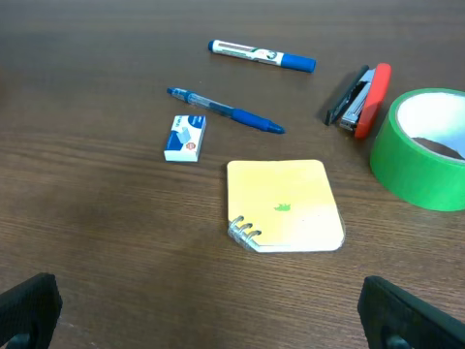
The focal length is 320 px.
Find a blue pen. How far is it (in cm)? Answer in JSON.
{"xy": [237, 114], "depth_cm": 31.9}
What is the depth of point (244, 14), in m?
0.494
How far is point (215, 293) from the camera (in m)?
0.214
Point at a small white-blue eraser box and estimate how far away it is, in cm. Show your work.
Location: (184, 143)
Endpoints: (170, 134), (201, 141)
Size in pixels = sqrt((201 - 170)**2 + (141 - 134)**2) = 32 px
True size ~ 3.1 cm
Distance from the camera = focal length * true size / size in pixels = 320 * 3.1 / 32 = 31.0 cm
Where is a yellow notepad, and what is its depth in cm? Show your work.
Location: (281, 197)
Endpoints: (229, 207), (335, 205)
Size in pixels = sqrt((335 - 229)**2 + (207 - 205)**2) = 106 px
True size ~ 8.1 cm
Distance from the camera = focal length * true size / size in pixels = 320 * 8.1 / 106 = 24.5 cm
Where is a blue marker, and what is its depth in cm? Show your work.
Location: (265, 56)
Endpoints: (208, 45), (314, 66)
Size in pixels = sqrt((314 - 208)**2 + (66 - 45)**2) = 108 px
True size ~ 14.1 cm
Distance from the camera = focal length * true size / size in pixels = 320 * 14.1 / 108 = 41.8 cm
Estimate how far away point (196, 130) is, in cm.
30.0
